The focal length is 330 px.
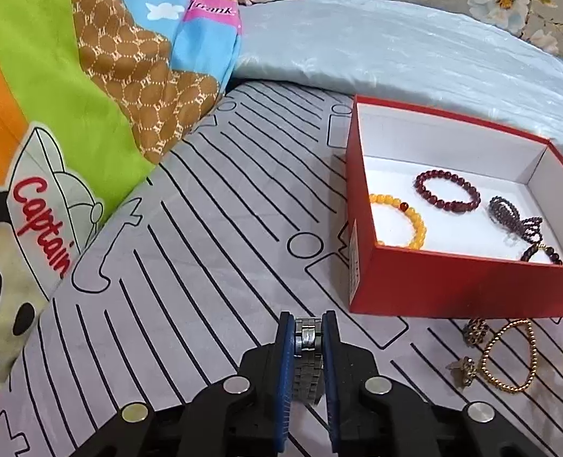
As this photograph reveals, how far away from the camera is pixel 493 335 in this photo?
18.9 centimetres

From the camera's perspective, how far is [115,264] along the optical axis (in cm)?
22.2

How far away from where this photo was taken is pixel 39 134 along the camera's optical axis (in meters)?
0.18

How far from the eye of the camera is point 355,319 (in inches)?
7.94

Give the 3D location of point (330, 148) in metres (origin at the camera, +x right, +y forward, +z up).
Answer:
(0.050, 0.332, 0.082)

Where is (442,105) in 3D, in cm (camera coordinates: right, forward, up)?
(20.9, 38.2, 16.4)

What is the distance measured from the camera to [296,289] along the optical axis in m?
0.21

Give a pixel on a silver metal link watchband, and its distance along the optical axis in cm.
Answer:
[308, 359], 11.2 cm

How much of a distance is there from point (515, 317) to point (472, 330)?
4.7cm

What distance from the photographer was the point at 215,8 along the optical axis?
0.50 metres

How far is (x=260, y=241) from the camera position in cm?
24.2

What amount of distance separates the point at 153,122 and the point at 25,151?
0.23m

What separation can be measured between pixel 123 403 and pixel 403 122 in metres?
0.32

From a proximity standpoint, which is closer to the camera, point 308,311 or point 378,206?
point 308,311

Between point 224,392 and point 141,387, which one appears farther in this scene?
point 141,387

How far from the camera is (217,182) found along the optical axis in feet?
0.93

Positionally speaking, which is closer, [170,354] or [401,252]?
[401,252]

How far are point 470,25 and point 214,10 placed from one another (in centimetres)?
81.9
